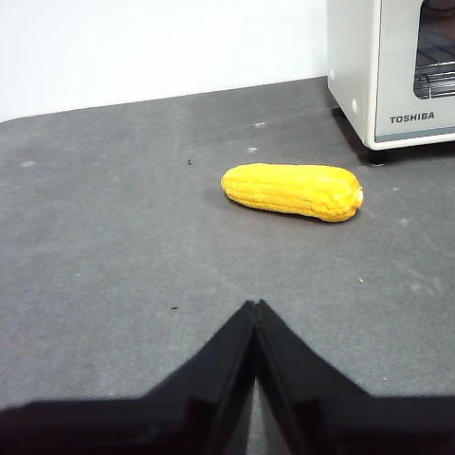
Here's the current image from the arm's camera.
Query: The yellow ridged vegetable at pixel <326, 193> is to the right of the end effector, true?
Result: yes
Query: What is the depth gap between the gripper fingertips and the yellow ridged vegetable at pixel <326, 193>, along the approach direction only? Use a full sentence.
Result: The fingertips would come level with the yellow ridged vegetable at pixel <326, 193> after a forward move of 23cm.
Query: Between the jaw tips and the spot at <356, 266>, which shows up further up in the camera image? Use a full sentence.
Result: In the camera image, the spot at <356, 266> appears further up.
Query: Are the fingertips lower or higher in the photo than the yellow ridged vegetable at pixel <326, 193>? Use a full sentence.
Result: The fingertips are lower in the photo.
